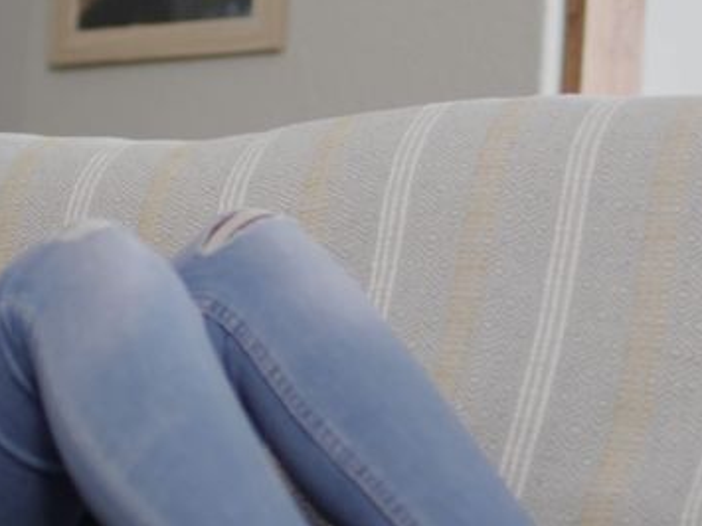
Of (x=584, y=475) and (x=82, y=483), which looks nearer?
(x=82, y=483)

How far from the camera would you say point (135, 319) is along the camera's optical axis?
150 centimetres

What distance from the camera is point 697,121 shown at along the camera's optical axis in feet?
6.39

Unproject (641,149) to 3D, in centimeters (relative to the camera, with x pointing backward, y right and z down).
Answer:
(-195, 24, -9)

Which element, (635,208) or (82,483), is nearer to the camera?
(82,483)

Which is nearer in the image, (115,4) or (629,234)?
(629,234)

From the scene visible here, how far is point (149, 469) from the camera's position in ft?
4.72

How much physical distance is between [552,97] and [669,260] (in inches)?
9.4

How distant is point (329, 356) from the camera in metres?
1.61

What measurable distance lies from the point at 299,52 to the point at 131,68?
427 millimetres

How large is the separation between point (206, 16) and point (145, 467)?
3.08 metres

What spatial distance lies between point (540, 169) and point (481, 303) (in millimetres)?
131

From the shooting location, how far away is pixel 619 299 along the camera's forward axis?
6.20 ft

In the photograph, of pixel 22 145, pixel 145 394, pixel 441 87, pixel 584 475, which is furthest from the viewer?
pixel 441 87

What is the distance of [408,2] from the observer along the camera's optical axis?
4.17 metres

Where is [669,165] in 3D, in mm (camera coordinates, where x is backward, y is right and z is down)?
(-1929, 258, -79)

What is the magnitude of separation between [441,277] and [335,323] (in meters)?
0.37

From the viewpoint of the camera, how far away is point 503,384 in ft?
6.24

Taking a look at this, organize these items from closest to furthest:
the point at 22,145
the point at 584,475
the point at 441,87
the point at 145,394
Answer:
the point at 145,394 → the point at 584,475 → the point at 22,145 → the point at 441,87

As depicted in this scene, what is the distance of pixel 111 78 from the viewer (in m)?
4.61

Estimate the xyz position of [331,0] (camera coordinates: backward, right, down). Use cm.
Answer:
(-429, -4, -47)

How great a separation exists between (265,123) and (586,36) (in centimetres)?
70

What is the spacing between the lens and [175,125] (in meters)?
4.50
